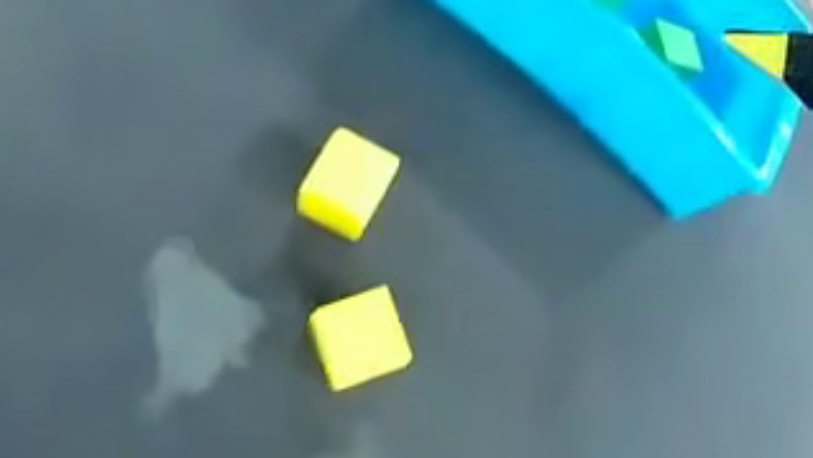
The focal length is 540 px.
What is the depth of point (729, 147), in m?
0.200
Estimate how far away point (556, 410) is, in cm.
24.2
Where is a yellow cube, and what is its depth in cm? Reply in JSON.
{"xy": [348, 177], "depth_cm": 21.1}
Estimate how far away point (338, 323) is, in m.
0.202
